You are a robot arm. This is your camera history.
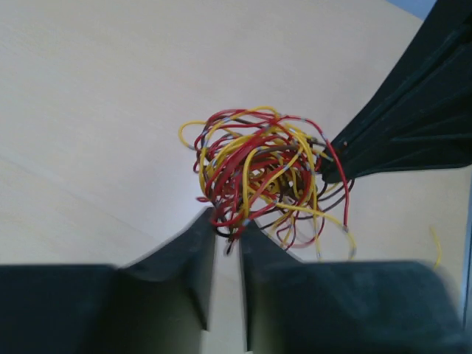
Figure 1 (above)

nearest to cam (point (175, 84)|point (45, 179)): Point (45, 179)
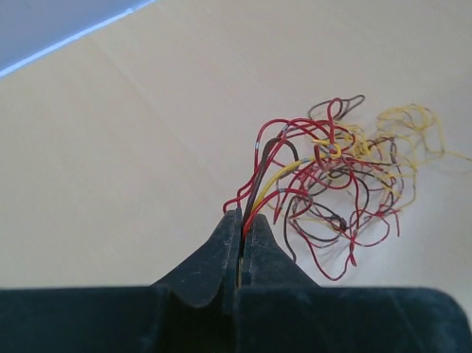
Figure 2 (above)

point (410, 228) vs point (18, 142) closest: Point (410, 228)
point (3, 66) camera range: 0.459 metres
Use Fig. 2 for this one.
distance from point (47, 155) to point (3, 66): 0.147 metres
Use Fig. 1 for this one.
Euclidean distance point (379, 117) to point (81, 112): 0.323 metres
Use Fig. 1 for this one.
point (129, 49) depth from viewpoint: 0.386 metres
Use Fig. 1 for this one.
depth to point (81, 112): 0.335 metres
